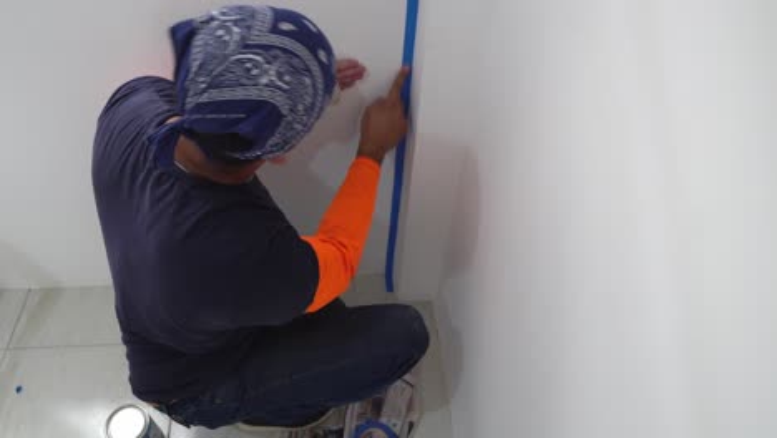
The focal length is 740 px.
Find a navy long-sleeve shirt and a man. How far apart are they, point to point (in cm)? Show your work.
Navy long-sleeve shirt: at (188, 254), depth ≈ 112.0 cm
Man: at (233, 236), depth ≈ 112.6 cm
Offset across the image ≈ 7.2 cm
Depth offset = 112.6 - 112.0 = 0.6 cm
Total distance = sqrt(offset across the image^2 + depth offset^2) = sqrt(7.2^2 + 0.6^2) = 7.2 cm
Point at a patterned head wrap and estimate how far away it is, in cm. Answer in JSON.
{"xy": [249, 82], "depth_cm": 101.6}
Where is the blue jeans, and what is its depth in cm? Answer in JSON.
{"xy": [312, 367], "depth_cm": 145.8}
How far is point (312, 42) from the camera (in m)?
1.063
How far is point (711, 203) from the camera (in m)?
0.698
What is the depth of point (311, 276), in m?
1.209
